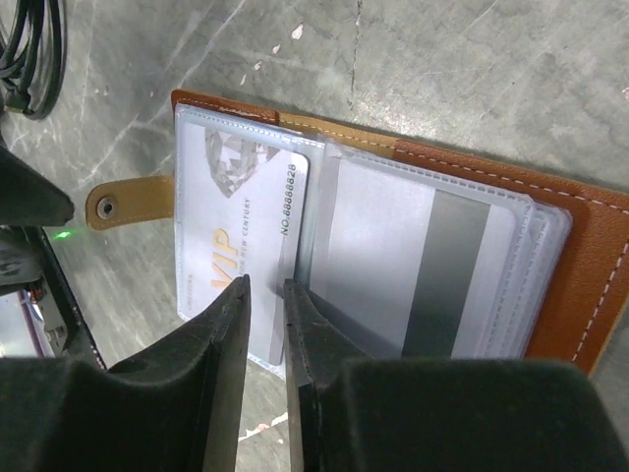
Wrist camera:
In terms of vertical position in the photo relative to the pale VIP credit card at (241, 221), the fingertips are further down.
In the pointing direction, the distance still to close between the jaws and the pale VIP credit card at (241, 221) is 2 centimetres.
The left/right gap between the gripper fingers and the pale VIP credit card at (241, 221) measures 1 centimetre left.
